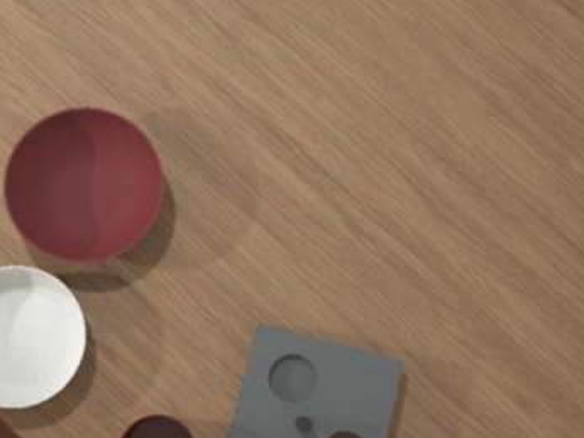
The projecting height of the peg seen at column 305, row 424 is 3.2 cm.
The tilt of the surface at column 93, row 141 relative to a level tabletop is 38°.
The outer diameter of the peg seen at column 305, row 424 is 1.6 cm.
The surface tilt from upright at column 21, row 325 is 90°.
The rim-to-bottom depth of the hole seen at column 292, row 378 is 1.1 cm.
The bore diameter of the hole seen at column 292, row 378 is 5.3 cm.
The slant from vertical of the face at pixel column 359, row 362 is 90°.
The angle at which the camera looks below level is 78°.
